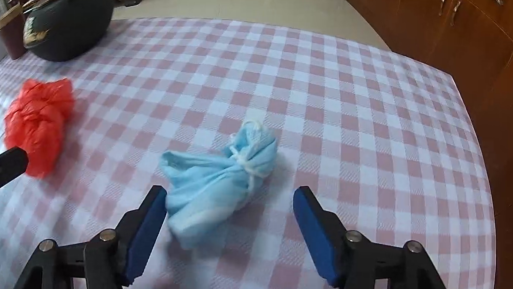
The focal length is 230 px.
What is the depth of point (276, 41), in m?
0.230
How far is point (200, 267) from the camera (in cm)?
10.4
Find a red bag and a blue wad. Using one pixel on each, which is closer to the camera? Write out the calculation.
Red bag: pixel (36, 116), depth ≈ 12.9 cm
Blue wad: pixel (209, 186), depth ≈ 10.3 cm
Comparison: 10.3 < 12.9
Answer: blue wad
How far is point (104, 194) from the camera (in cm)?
13.2
